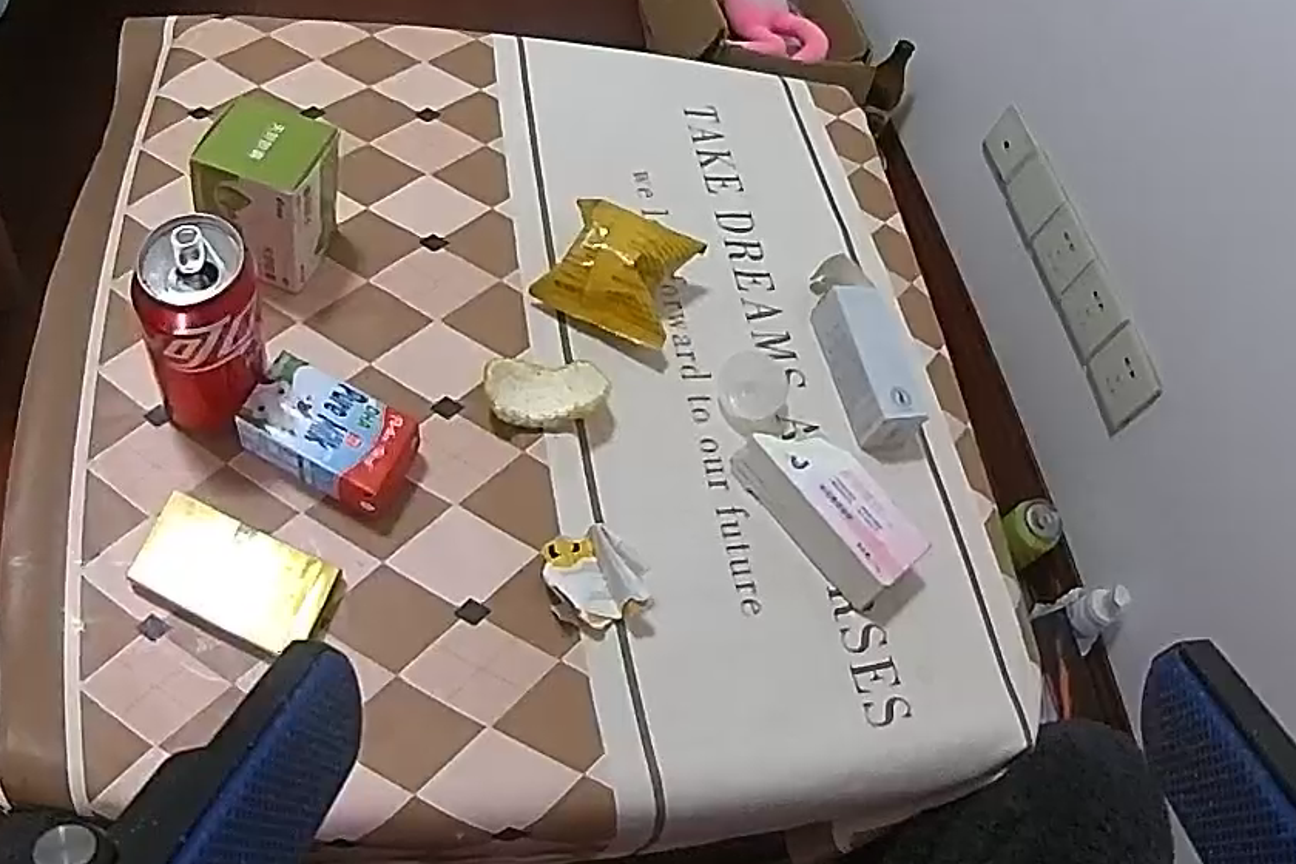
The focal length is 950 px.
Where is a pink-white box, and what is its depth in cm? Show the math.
Pixel: (830, 516)
Endpoints: (764, 429), (900, 582)
Apparent size = √((900 - 764)² + (582 - 429)²) = 205 px
Real size ≈ 11.5 cm
Depth = focal length × real size / apparent size = 950 × 11.5 / 205 = 53.3 cm
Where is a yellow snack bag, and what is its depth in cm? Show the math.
Pixel: (614, 264)
Endpoints: (590, 331), (640, 215)
Apparent size = √((640 - 590)² + (331 - 215)²) = 126 px
Real size ≈ 7.6 cm
Depth = focal length × real size / apparent size = 950 × 7.6 / 126 = 57.3 cm
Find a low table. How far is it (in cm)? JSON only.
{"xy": [897, 681], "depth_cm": 50.9}
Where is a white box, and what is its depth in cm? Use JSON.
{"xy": [866, 361], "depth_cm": 58.7}
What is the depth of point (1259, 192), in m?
0.830
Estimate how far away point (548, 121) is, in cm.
66.1
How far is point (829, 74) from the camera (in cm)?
127.3
